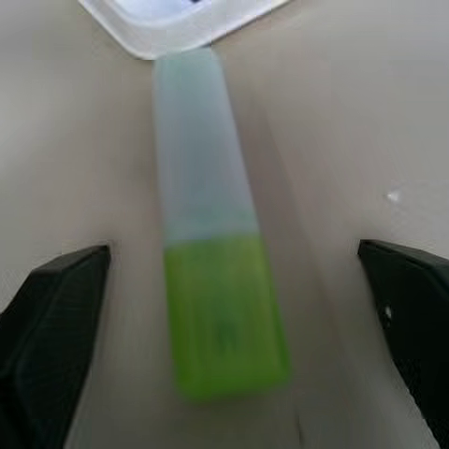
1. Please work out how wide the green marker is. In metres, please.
About 0.025 m
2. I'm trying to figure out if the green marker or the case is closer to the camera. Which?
The green marker
